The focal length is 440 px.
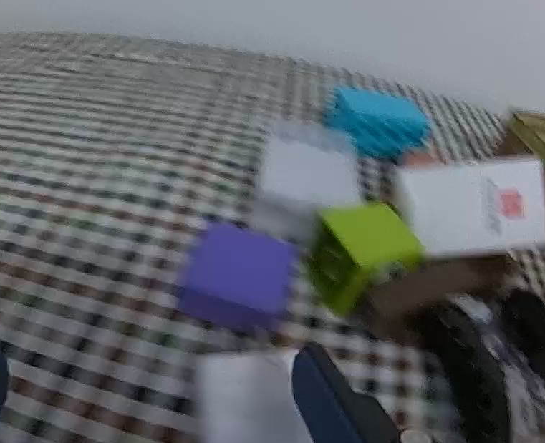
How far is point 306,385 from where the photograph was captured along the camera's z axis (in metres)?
0.105

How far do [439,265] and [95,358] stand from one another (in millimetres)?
144

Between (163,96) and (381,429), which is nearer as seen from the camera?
(381,429)

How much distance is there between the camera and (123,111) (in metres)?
0.261

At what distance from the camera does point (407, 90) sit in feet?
1.282

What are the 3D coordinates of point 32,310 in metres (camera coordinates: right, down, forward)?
(-0.087, 0.033, 0.142)

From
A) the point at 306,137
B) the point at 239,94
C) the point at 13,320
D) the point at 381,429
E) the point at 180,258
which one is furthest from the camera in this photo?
the point at 239,94

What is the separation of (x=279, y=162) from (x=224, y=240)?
5.7cm

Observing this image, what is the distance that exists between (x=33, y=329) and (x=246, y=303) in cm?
7.8

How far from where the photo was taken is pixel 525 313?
0.607ft

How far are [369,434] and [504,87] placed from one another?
42.2 cm

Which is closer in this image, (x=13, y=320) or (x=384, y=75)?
(x=13, y=320)

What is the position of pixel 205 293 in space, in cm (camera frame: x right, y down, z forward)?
(-2.4, 2.6, 15.8)

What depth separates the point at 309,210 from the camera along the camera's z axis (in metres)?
0.200

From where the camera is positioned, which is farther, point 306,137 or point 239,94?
point 239,94

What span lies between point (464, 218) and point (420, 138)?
119mm

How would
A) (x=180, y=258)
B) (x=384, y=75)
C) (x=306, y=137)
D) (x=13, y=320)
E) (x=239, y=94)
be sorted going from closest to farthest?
(x=13, y=320) < (x=180, y=258) < (x=306, y=137) < (x=239, y=94) < (x=384, y=75)

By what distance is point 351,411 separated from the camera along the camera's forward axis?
85mm

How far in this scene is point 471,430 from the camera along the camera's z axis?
0.478ft

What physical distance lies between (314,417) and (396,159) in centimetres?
21.6

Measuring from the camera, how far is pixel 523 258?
23.6cm

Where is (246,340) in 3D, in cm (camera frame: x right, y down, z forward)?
(-0.9, 4.4, 15.9)

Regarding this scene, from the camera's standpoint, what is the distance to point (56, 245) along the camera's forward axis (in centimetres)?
16.8
